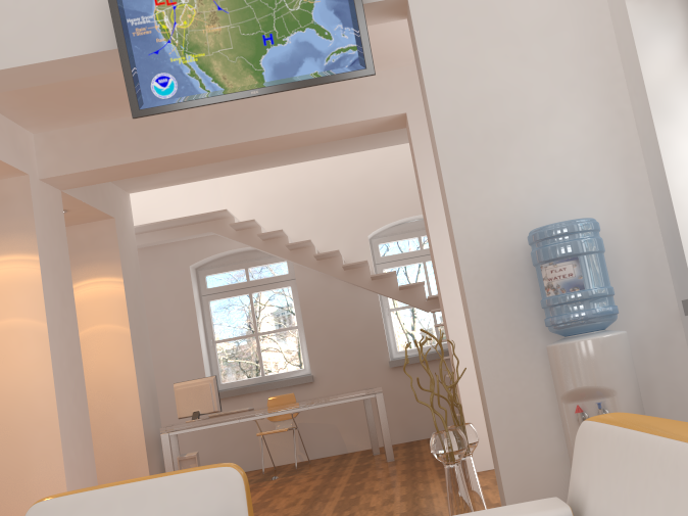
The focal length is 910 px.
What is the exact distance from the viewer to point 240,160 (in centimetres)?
985

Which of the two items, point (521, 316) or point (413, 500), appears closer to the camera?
point (521, 316)

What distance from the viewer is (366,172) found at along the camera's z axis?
38.0ft

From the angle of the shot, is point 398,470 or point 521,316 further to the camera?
point 398,470

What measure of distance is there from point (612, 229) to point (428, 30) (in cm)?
153

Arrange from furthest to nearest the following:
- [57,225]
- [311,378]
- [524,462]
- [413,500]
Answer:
[311,378] > [57,225] > [413,500] > [524,462]

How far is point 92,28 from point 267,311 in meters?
8.58

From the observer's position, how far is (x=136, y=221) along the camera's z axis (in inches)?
460

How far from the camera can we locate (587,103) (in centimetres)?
501

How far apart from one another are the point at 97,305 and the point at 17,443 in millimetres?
2555

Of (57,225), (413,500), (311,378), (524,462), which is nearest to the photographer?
(524,462)

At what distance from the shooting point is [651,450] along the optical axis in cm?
219

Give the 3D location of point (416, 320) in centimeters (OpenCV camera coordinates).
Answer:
(108, 92, 1340)

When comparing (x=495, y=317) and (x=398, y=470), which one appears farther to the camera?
(x=398, y=470)

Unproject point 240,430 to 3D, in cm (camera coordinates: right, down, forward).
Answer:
(-127, 212, 1130)

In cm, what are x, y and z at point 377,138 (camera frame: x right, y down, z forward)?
(37, -131, 988)

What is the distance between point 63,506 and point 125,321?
5921 mm

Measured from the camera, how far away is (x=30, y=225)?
7474 millimetres

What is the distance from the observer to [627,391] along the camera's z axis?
440 centimetres

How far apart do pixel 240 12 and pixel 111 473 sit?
5.94 meters

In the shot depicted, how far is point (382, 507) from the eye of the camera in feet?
20.7

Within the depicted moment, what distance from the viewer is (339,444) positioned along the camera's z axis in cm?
1120

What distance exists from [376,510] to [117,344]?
169 inches
